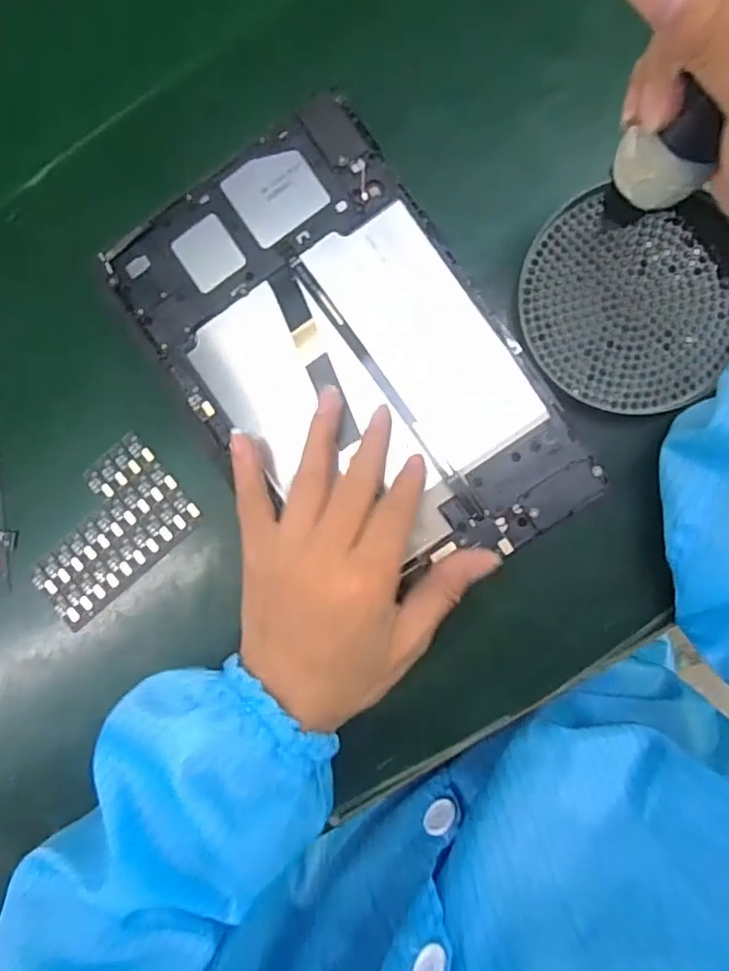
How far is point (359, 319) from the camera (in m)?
0.30
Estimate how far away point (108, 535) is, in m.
0.33
